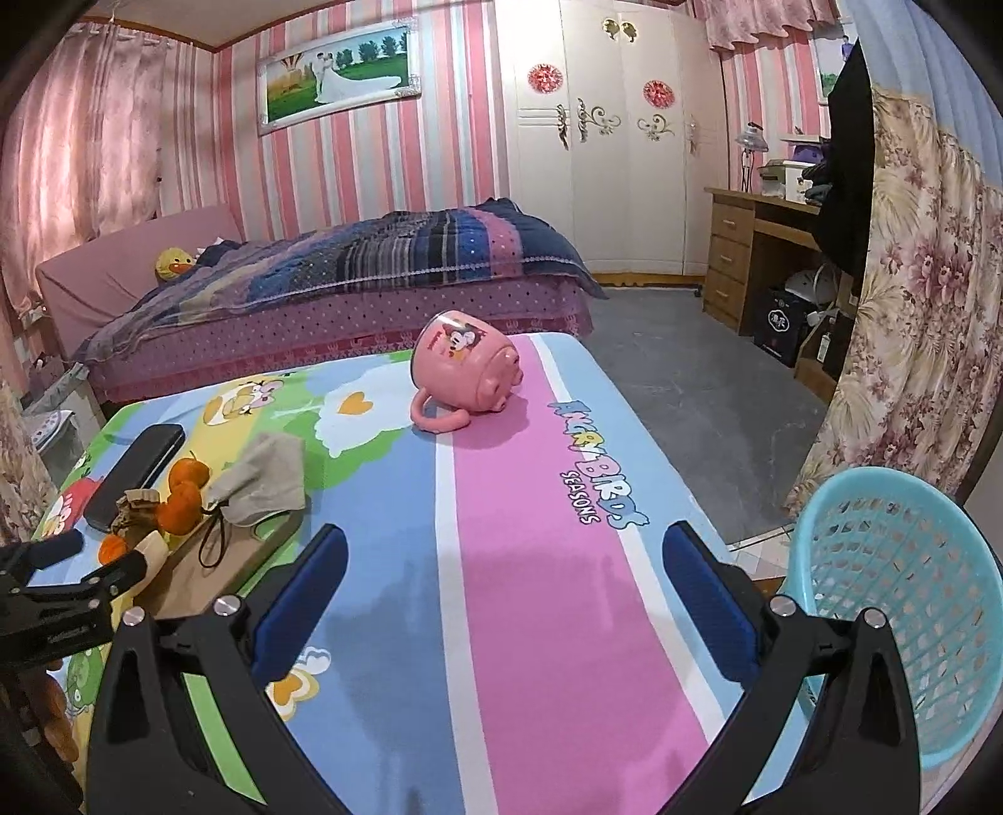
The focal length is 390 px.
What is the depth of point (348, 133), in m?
2.166
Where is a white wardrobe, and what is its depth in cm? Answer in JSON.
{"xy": [614, 162], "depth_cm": 197.5}
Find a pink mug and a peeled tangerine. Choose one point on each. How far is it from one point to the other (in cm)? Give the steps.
Pink mug: pixel (464, 366), depth ≈ 29.2 cm
Peeled tangerine: pixel (189, 468), depth ≈ 25.0 cm
Gap across the image ≈ 25.6 cm
Depth gap = 29.2 - 25.0 = 4.2 cm
Straight-line distance = sqrt(gap across the image^2 + depth gap^2) = sqrt(25.6^2 + 4.2^2) = 25.9 cm
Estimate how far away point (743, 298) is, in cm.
159.9
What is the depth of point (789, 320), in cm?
135.5
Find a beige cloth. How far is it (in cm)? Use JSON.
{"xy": [259, 488], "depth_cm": 22.6}
